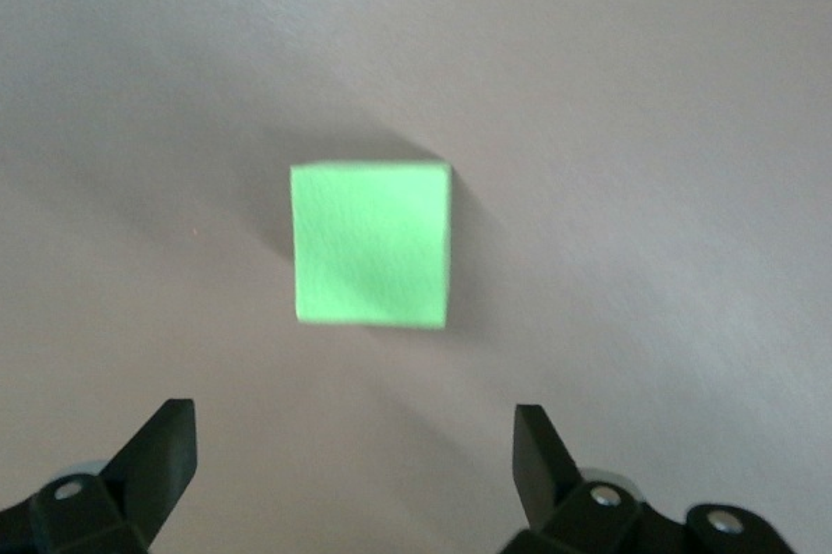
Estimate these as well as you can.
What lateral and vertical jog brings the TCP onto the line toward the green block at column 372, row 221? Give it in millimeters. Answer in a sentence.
Correction is 4 millimetres to the right and 60 millimetres up.
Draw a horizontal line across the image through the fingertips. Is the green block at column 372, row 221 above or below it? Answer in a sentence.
The green block at column 372, row 221 appears above the fingertips in the image.
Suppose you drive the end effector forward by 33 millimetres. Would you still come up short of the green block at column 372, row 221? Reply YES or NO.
YES
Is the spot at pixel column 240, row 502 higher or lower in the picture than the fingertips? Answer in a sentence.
In the picture, the spot at pixel column 240, row 502 appears lower than the fingertips.
